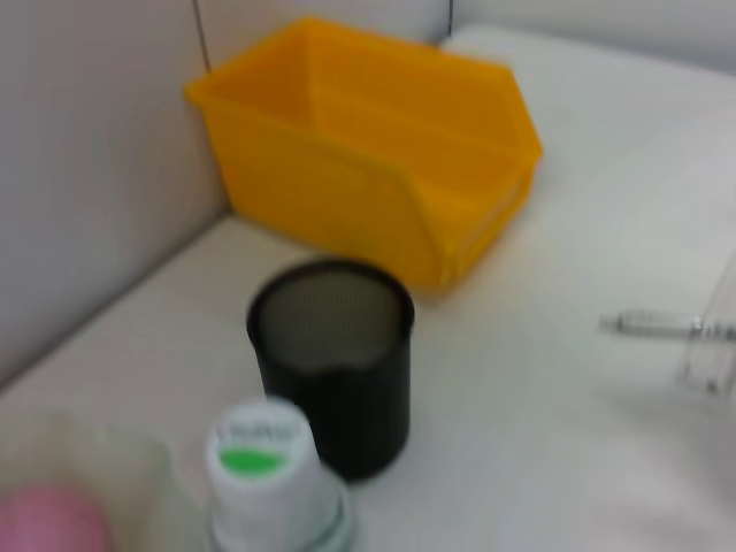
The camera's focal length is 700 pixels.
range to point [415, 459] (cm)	40.2
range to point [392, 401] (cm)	35.8
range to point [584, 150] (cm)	62.7
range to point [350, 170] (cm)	45.0
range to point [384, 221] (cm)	46.3
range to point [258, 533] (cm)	21.9
